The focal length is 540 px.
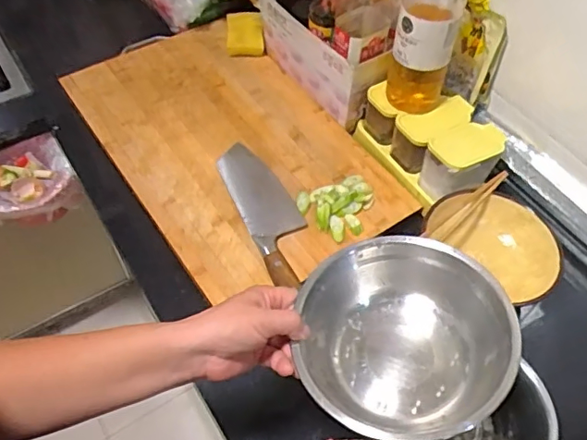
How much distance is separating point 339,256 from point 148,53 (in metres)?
0.64

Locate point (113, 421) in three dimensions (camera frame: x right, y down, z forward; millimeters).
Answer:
(-440, 490, 1309)

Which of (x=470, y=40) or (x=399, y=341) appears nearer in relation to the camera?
(x=399, y=341)

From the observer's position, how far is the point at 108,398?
1.411ft

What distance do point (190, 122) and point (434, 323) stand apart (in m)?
0.53

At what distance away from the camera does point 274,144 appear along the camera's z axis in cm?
83.7

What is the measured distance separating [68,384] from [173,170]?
1.430 ft

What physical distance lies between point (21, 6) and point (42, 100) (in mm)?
449

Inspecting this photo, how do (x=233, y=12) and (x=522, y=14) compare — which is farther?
(x=233, y=12)

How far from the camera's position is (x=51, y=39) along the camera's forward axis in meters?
1.23

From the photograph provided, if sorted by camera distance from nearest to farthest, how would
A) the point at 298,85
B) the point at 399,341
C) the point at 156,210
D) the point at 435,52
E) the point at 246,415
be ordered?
1. the point at 399,341
2. the point at 246,415
3. the point at 435,52
4. the point at 156,210
5. the point at 298,85

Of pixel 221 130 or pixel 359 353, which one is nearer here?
pixel 359 353

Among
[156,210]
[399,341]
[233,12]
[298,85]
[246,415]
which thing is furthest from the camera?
[233,12]

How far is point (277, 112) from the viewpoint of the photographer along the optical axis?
0.88 metres

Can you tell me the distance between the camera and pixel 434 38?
27.17 inches

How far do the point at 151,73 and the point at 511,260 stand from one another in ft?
2.20

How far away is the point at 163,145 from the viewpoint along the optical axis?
0.84 m

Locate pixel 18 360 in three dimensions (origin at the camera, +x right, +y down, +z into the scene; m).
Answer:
(-0.214, 0.109, 0.419)

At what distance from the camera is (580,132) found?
858 millimetres

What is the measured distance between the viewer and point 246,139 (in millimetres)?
842

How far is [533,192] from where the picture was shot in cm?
78.8

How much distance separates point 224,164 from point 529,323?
49.3 centimetres

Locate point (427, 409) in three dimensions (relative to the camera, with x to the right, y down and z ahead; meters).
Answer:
(0.118, 0.167, 0.473)
